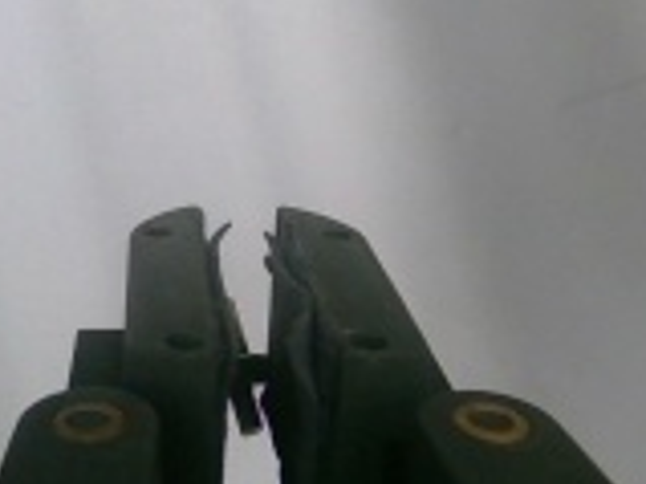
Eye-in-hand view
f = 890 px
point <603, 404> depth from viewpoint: 26.8 cm.
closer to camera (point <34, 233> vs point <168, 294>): Point <168, 294>.
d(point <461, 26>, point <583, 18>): 3.5 cm.
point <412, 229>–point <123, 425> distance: 20.2 cm.
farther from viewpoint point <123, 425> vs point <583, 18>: Point <583, 18>.
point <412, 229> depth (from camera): 26.9 cm.
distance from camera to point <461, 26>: 27.5 cm.
